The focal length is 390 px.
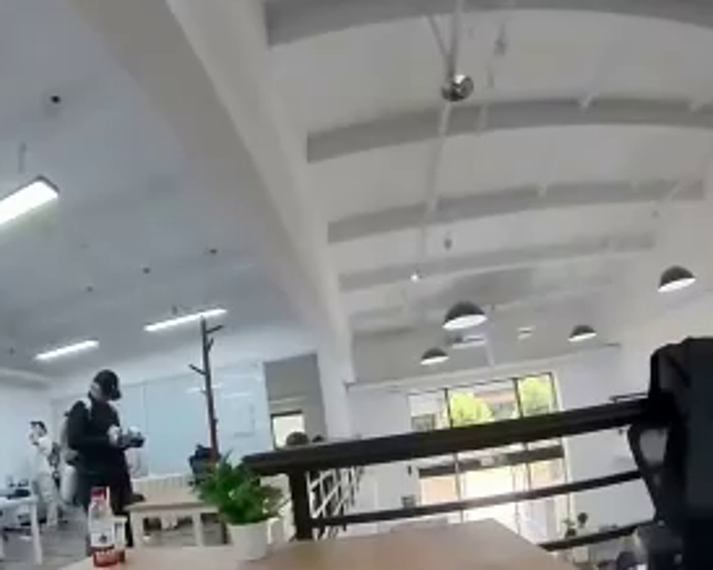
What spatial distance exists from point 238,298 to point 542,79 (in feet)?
16.334

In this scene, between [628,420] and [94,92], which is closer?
[628,420]

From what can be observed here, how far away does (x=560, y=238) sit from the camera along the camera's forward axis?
654.2 centimetres

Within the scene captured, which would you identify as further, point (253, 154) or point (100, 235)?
point (100, 235)

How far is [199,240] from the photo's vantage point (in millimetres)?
5063

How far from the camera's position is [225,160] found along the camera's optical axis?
1529mm

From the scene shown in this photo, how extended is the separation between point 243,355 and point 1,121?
4.747 meters

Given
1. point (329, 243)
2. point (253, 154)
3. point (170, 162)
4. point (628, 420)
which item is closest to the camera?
point (628, 420)

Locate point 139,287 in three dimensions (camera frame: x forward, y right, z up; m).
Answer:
(5.779, -3.426, 0.101)

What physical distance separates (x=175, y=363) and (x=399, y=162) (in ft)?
15.145

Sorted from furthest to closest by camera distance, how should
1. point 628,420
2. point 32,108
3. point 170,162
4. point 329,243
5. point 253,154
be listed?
point 329,243 → point 170,162 → point 32,108 → point 253,154 → point 628,420

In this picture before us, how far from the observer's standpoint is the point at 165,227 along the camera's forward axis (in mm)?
4603

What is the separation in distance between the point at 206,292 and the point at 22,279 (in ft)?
9.418

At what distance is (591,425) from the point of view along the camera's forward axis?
1.143 meters

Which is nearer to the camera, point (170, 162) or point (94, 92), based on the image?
point (94, 92)

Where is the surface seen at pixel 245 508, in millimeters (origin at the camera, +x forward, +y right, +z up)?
(809, -255, -530)

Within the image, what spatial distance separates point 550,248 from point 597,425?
6.129 metres

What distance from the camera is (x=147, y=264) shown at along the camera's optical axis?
5.215 metres

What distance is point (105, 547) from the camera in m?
0.649

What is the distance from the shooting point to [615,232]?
21.302 ft

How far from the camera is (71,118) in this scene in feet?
8.986

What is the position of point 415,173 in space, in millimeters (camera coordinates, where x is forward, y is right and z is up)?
(4738, 678, 1285)

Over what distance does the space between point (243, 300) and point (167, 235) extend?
1865 millimetres
